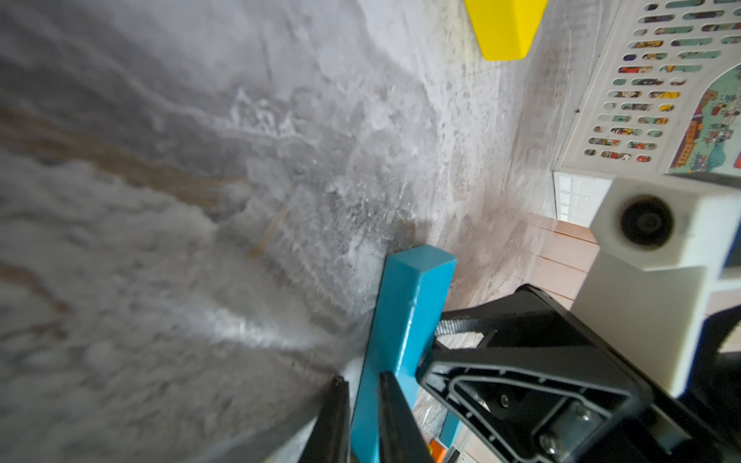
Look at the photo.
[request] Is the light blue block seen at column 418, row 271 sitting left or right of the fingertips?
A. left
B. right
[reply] B
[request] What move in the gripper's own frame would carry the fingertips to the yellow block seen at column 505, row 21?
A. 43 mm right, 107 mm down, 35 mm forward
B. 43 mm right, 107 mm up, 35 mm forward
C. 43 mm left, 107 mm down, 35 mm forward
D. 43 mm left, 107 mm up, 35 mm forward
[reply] B
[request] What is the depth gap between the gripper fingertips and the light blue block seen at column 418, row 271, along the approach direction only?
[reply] 7 mm
